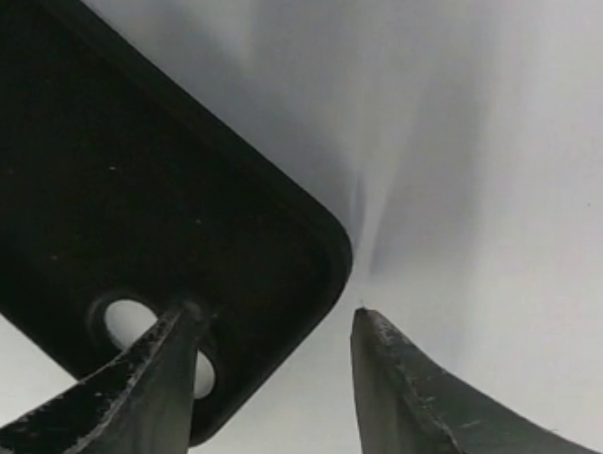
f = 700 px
The surface at (507, 150) is at a depth of 14.5 centimetres.
Measured from the camera, the farther of the surface at (280, 36) and the surface at (63, 372) is the surface at (63, 372).
Between the surface at (488, 351) and the surface at (169, 346), the one more in the foreground is the surface at (169, 346).
The surface at (507, 150) lies at a distance from the surface at (63, 372) of about 13.2 centimetres.
From the viewpoint of this photo, the surface at (114, 259) is 17.3 centimetres away.
From the viewpoint of this photo, the surface at (88, 68) is 16.2 centimetres away.
